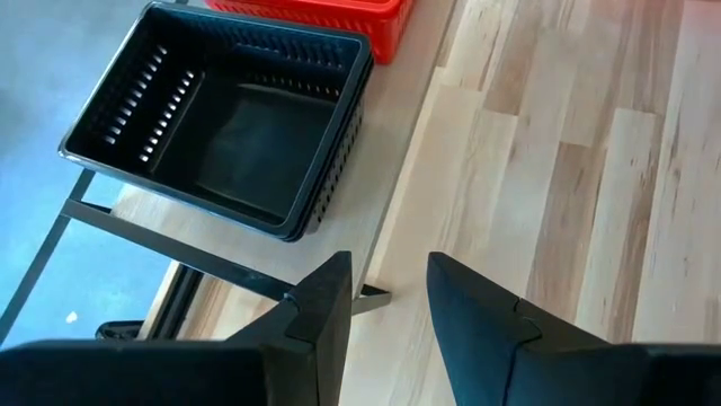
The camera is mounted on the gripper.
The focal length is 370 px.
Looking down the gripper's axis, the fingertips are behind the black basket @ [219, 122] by 17.1 cm.
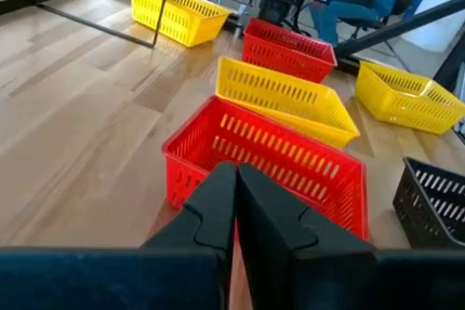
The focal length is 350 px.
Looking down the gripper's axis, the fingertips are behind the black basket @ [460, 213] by 21.3 cm.
